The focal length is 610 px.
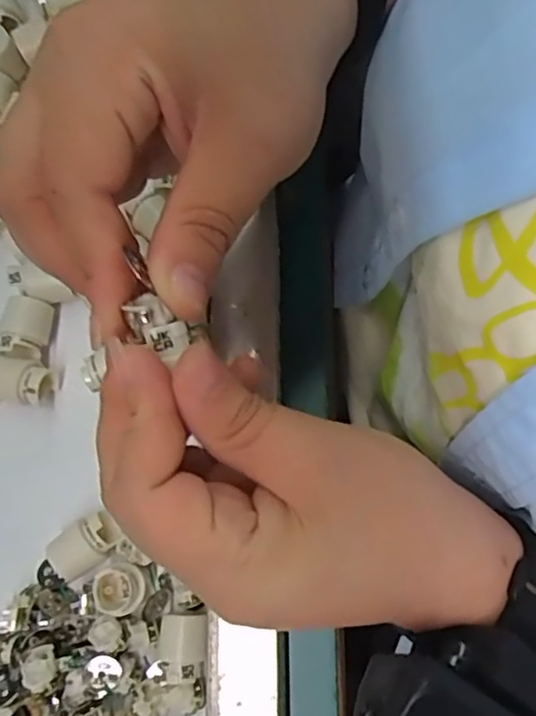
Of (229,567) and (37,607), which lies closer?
(229,567)

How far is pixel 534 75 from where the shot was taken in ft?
0.54

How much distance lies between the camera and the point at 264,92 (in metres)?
0.17

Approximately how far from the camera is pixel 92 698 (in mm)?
251

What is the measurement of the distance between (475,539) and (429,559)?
0.056 feet

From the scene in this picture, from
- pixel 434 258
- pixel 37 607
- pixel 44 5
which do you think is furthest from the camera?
pixel 44 5

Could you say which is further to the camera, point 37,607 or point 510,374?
point 37,607

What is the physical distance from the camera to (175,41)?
0.542ft

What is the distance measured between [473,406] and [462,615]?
0.06m

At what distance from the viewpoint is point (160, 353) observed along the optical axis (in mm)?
173

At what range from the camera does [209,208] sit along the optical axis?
0.568 feet

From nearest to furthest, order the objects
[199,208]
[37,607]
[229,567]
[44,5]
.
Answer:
[229,567]
[199,208]
[37,607]
[44,5]

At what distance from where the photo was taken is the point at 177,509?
15.2 cm

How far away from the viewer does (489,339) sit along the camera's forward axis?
172mm

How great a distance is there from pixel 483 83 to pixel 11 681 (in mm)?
281

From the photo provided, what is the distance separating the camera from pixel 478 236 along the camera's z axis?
0.586 ft

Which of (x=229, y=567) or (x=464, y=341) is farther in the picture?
(x=464, y=341)

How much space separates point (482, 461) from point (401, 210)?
3.55 inches

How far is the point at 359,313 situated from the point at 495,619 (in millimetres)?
172

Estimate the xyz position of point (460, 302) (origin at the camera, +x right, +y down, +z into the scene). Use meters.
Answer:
(0.060, -0.017, 0.184)

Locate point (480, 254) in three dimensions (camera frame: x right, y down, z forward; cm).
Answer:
(6.4, -3.1, 17.8)

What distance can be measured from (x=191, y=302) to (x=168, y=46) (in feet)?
0.21

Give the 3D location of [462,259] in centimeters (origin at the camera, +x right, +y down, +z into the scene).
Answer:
(6.0, -3.0, 18.3)
